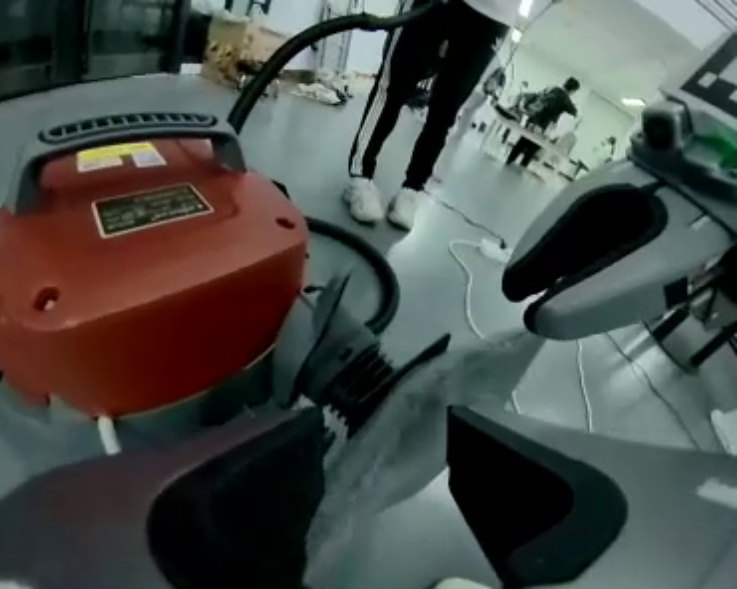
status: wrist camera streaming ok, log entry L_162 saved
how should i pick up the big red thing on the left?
lift it by the grey handle on top and watch out for the black hose.
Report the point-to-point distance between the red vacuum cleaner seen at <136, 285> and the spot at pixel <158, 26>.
about 105.7 inches
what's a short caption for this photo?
robot grippers beside a red machine
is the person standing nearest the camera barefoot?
no, they're wearing white shoes.
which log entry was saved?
the saved log entry is L_162.
